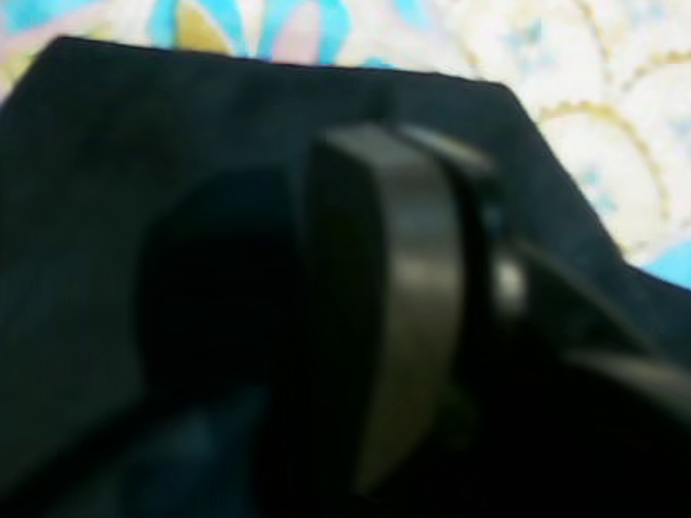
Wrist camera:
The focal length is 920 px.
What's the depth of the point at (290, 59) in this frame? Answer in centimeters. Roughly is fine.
Approximately 16 centimeters
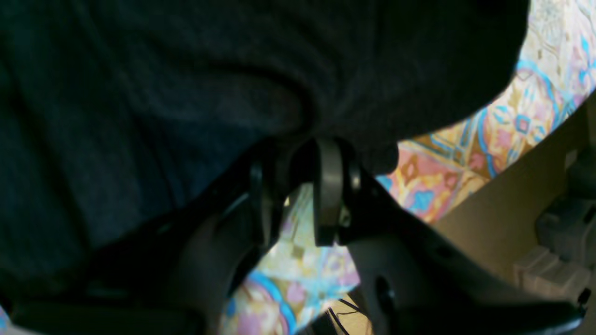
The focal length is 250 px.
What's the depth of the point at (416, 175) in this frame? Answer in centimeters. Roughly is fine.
Approximately 15 centimeters
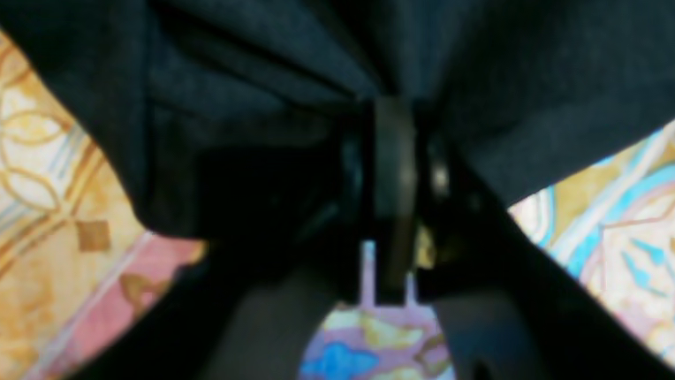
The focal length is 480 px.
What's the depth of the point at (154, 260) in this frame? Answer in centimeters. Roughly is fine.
Approximately 12 centimeters
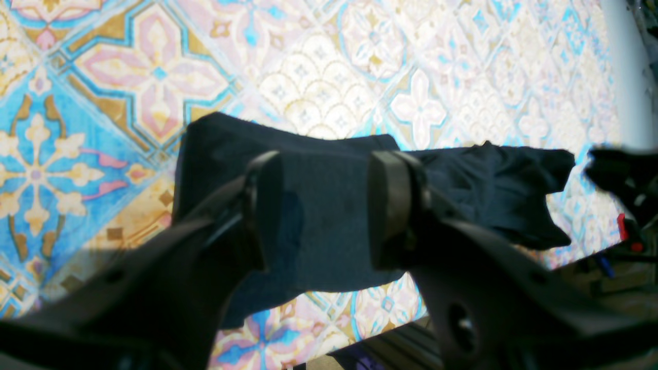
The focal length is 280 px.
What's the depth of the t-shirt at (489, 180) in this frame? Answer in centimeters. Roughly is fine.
Approximately 32 centimeters
